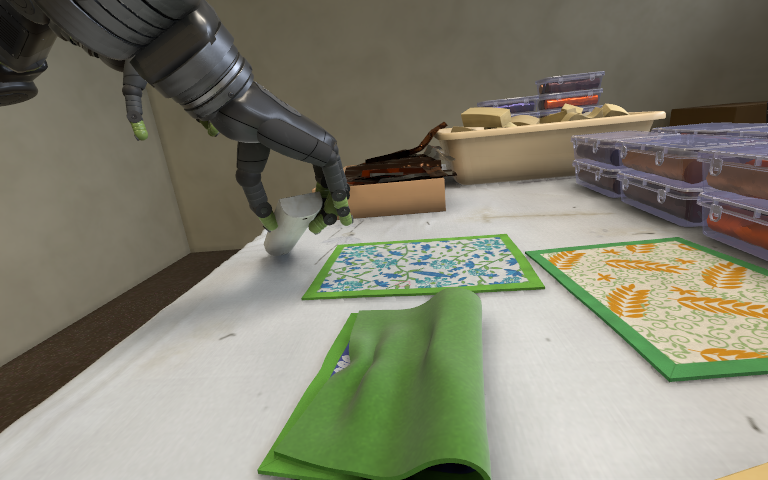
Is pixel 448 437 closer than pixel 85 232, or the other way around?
pixel 448 437

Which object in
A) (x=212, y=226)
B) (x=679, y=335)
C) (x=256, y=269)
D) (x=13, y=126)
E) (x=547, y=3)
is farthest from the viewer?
(x=212, y=226)

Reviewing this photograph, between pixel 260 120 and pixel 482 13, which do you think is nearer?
pixel 260 120

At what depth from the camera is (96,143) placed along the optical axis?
7.802 feet

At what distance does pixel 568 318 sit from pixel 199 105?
31.9 cm

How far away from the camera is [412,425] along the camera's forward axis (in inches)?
7.44

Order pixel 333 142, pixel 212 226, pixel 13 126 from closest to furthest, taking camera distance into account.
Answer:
pixel 333 142 < pixel 13 126 < pixel 212 226

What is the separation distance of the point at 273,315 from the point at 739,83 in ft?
11.80

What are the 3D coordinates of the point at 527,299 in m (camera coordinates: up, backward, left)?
(-0.053, -0.329, -0.127)

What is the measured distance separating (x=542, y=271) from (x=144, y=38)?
38.2 cm

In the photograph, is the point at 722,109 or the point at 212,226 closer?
the point at 722,109

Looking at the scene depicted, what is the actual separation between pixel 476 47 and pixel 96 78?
255.1 centimetres

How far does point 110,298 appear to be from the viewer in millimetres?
2396

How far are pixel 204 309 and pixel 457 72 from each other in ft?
8.96

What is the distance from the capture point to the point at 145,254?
107.46 inches

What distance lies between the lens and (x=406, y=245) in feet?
1.63

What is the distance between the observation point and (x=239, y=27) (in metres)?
2.69

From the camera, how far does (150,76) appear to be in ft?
0.81

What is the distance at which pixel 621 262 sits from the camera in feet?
1.24

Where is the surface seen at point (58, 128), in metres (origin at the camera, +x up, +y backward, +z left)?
(0.639, -2.130, 1.867)

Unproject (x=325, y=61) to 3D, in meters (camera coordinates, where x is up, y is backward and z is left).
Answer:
(1.307, -2.719, 0.428)

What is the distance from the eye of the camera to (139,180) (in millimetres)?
2725

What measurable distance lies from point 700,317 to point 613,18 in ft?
9.94
